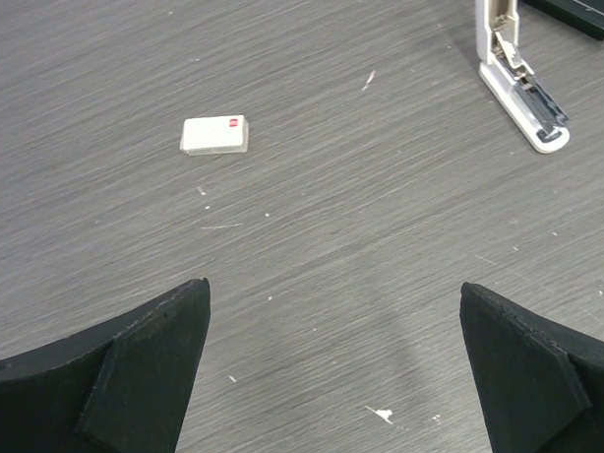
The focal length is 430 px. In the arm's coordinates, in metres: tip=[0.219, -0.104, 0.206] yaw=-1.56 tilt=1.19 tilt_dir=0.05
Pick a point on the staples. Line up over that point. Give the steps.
Staples: at (214, 135)
Where the gripper would land: (362, 338)
Gap right in the picture ≈ -0.127 m
Gap up in the picture ≈ 0.177 m
Picture right, in the arm's axes = (cos(yaw), sin(yaw)) = (cos(-1.56), sin(-1.56)) = (0.011, -1.000)
Picture up, in the arm's axes = (-sin(yaw), cos(yaw)) = (1.000, 0.011)
Move = gap right × picture right + gap up × picture up = -0.127 × (0.011, -1.000) + 0.177 × (1.000, 0.011) = (0.176, 0.129) m
Target = tip + move = (0.219, -0.104) + (0.176, 0.129) = (0.395, 0.025) m
Distance to move = √(0.176² + 0.129²) = 0.218 m
Lined up already (within 0.02 m)? 0.218 ≥ 0.02, so no
